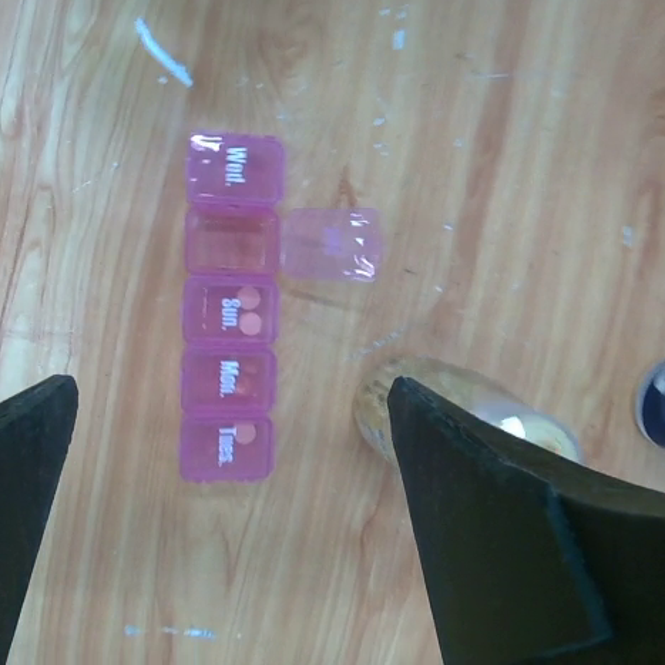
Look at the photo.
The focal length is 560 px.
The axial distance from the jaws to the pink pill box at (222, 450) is 1 inch.
